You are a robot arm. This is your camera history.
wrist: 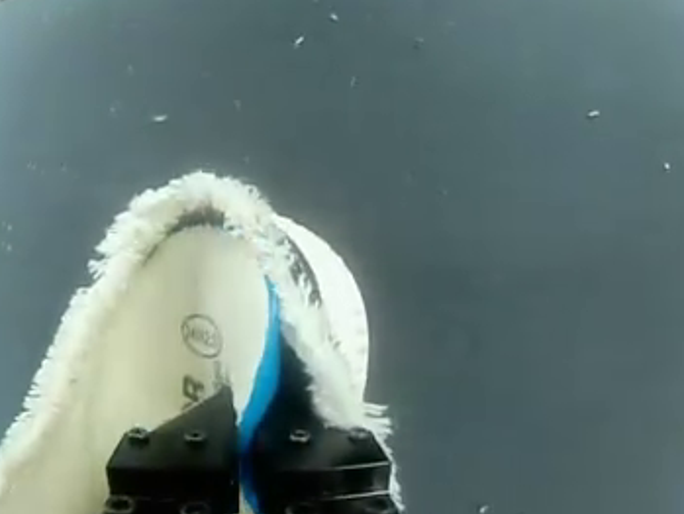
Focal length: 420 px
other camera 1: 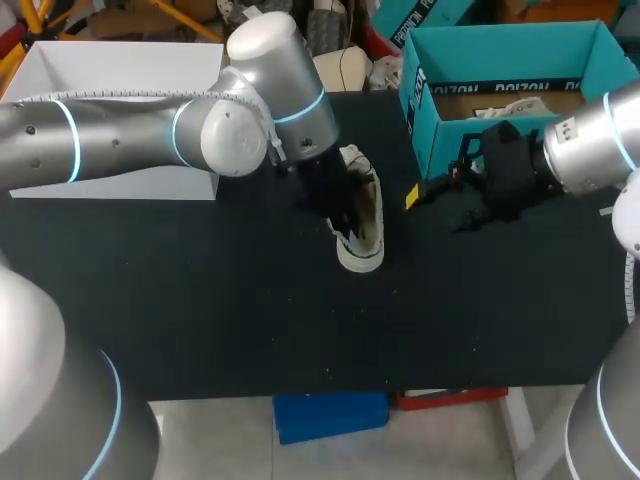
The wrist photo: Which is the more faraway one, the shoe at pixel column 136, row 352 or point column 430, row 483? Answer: point column 430, row 483
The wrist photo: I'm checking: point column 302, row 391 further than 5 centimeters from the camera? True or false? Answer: True.
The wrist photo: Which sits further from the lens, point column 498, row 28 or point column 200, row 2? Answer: point column 200, row 2
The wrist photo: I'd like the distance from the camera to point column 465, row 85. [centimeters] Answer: 13.9
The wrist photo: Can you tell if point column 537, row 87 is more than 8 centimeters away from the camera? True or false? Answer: True.
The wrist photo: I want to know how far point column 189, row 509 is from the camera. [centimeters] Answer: 6.4
